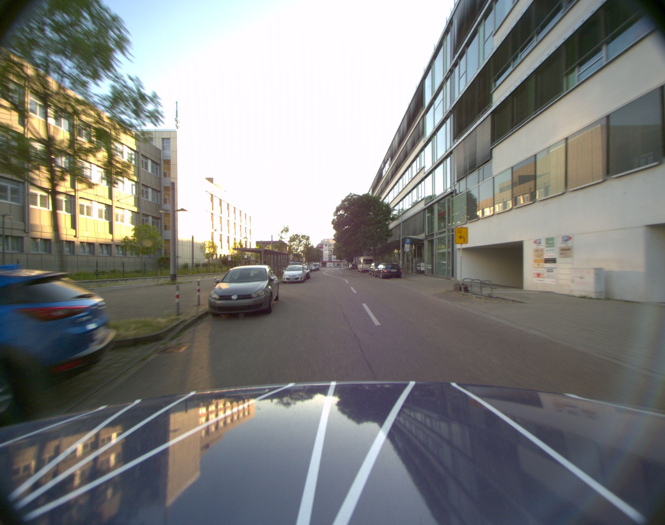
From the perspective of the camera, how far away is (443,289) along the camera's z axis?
1260 cm

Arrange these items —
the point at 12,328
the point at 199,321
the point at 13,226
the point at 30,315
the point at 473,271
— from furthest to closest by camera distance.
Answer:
the point at 13,226
the point at 473,271
the point at 199,321
the point at 30,315
the point at 12,328

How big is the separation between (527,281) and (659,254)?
4370 mm

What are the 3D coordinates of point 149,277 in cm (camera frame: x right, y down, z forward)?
(-2073, 137, 2622)

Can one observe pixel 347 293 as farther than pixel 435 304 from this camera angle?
Yes

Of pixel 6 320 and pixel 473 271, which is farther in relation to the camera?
pixel 473 271

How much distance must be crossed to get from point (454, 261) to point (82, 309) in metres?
19.3

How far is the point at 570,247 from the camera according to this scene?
29.9 ft

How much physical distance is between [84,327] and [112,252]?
129ft

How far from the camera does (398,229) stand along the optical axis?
108 ft

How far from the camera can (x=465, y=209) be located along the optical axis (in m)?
16.4

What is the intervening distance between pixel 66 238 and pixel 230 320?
33.5 meters

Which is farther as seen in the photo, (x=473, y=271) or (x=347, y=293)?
(x=473, y=271)

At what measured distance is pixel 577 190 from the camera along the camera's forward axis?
8.76 m

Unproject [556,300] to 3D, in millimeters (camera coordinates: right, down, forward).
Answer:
(7868, 1261, 8266)

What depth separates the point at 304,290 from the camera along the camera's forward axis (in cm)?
1442

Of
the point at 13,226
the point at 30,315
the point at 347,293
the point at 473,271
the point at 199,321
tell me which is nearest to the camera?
the point at 30,315

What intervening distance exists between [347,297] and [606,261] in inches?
362

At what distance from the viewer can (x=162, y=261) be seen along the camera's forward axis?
3537cm

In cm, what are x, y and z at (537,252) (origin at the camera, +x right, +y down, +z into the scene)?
(928, -58, 1063)

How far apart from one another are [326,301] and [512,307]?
6.54 metres

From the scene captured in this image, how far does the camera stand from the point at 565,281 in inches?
367

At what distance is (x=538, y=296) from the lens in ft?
31.2
